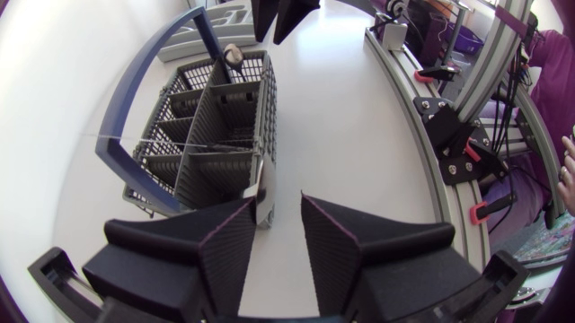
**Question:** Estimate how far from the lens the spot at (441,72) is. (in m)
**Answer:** Around 0.285 meters

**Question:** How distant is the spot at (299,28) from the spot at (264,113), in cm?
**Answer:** Around 44.5 centimeters

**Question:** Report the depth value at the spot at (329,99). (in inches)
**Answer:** Around 14.0 inches

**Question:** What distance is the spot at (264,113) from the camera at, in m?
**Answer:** Around 0.214 meters

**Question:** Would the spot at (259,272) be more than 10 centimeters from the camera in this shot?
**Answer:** Yes

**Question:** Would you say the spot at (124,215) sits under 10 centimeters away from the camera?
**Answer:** No

